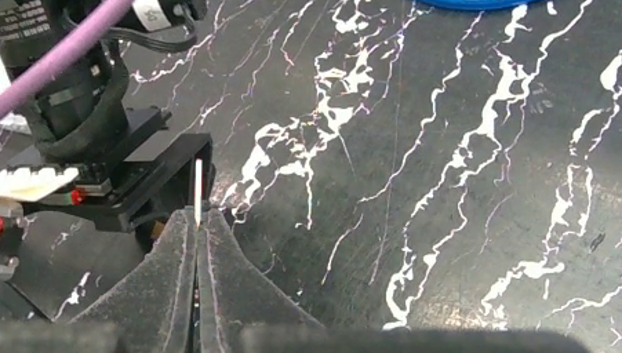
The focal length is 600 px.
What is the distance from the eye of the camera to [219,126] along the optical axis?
1.536 ft

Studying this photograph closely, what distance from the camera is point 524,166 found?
39.9 centimetres

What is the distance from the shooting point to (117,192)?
12.30 inches

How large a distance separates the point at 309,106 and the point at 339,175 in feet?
0.208

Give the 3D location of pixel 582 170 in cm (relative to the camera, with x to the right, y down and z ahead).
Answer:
(15.9, -0.5, 39.0)

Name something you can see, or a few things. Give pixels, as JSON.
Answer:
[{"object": "key", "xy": [196, 188]}]

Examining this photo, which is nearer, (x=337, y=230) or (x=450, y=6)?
(x=337, y=230)

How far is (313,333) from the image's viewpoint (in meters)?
0.035

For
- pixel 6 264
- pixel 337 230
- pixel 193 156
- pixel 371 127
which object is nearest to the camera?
pixel 6 264

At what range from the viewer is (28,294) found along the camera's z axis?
0.443 m

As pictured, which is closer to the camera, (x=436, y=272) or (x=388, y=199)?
(x=436, y=272)

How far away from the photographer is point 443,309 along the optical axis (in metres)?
0.373

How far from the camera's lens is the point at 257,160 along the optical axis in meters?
0.446

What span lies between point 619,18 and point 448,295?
0.717 feet

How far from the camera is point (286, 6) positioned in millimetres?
504

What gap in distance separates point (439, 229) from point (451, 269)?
0.086 feet

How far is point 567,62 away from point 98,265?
357mm

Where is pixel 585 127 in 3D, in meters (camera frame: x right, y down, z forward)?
(0.166, -0.031, 0.401)
